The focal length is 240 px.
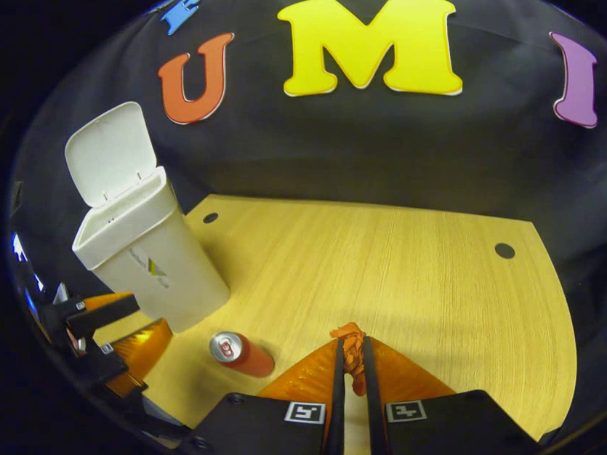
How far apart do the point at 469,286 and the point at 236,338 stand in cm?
41.4

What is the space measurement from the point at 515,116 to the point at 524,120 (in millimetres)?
25

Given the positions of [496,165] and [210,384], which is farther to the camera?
[496,165]

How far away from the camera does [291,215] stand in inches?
25.90

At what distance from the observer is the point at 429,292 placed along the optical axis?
0.367 meters

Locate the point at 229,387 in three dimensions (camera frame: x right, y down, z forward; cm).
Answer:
(-14.8, 29.9, 29.7)

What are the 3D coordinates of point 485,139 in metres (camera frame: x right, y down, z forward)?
(0.355, -0.215, 0.340)

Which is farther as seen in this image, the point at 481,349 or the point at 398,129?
the point at 398,129

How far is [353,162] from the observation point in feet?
1.720

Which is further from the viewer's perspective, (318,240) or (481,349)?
(318,240)

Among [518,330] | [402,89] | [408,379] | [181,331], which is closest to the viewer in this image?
[408,379]

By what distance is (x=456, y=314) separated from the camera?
314 mm

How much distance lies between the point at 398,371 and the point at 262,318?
0.361 meters

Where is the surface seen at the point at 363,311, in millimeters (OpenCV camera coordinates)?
(98, 165, 371)

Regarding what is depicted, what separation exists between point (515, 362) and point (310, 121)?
0.672 m

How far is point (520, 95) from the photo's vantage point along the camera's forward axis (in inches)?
8.91

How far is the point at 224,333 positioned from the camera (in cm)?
27.3

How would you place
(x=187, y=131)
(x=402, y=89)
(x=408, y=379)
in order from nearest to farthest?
1. (x=408, y=379)
2. (x=402, y=89)
3. (x=187, y=131)

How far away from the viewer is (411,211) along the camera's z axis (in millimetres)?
575

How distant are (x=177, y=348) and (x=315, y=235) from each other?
0.442m

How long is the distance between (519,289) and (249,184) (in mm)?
771

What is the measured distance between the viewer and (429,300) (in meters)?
0.353

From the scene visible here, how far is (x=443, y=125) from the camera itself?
1.194ft
